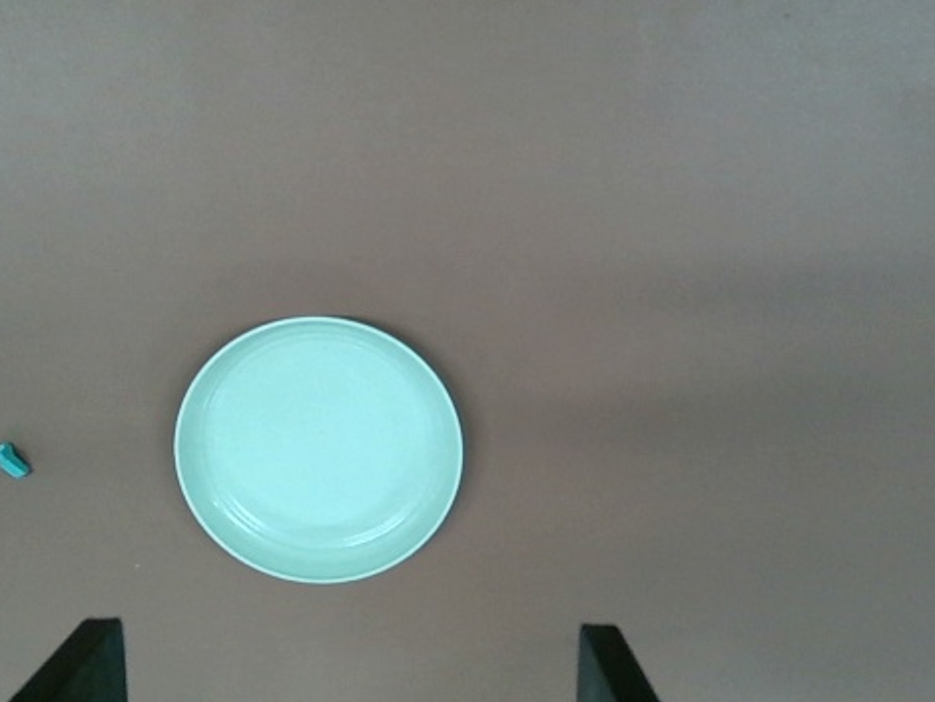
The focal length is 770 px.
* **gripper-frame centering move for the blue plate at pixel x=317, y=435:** 5.1 centimeters to the left, 3.9 centimeters down
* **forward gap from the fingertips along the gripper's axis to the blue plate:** 38.6 centimeters
